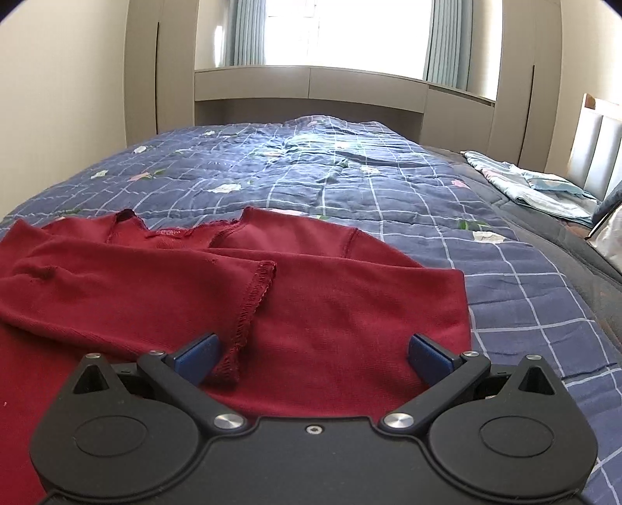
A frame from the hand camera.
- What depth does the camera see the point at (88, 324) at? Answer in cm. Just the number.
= 14.4
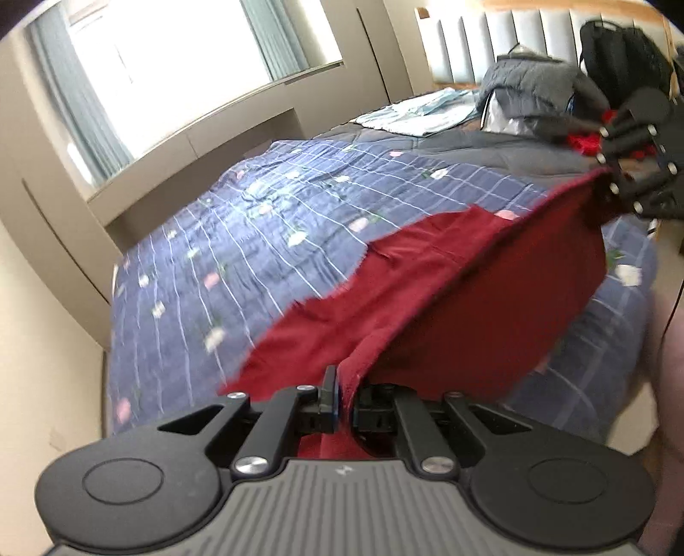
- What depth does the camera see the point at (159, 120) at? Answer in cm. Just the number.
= 173.9
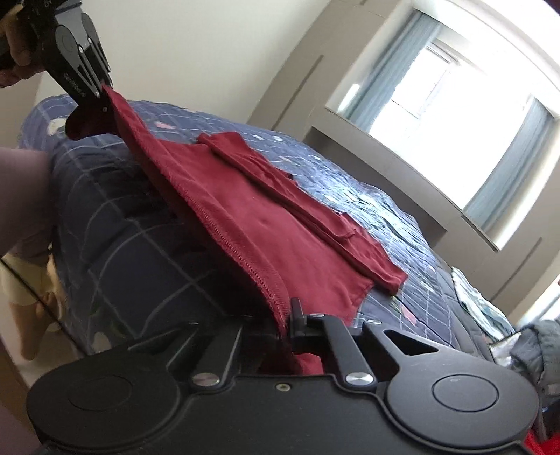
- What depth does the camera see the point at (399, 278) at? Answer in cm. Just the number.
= 45.4
